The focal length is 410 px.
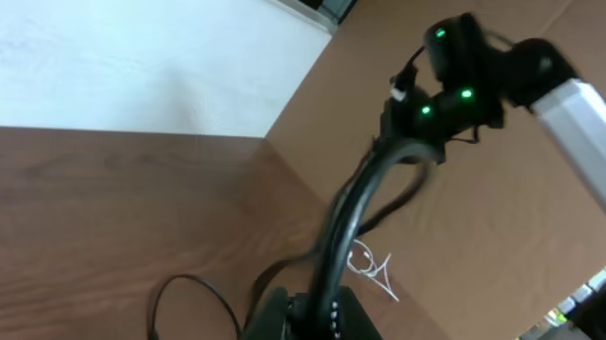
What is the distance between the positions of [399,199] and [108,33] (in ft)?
2.381

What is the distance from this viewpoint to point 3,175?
1.879 feet

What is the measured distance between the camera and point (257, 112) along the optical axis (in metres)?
1.126

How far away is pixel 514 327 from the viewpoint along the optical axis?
0.912 m

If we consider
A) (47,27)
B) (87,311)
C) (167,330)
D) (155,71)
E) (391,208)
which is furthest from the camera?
(391,208)

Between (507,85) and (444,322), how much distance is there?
74.5cm

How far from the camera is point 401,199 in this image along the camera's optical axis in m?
1.027

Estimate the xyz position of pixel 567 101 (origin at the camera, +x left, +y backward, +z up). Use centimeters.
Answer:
(-25.3, -38.8, 6.6)

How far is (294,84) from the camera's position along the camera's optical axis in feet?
3.780

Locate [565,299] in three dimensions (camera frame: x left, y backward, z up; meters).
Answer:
(-0.551, -0.853, -0.272)

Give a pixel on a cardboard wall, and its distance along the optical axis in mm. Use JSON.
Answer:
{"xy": [474, 227], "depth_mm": 940}

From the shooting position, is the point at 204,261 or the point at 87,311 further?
the point at 204,261

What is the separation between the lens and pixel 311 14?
3.302 feet

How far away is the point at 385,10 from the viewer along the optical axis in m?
1.015

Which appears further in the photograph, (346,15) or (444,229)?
(346,15)

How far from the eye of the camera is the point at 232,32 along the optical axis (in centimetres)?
85.0

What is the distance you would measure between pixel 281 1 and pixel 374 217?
568 mm

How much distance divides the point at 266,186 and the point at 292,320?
940 mm
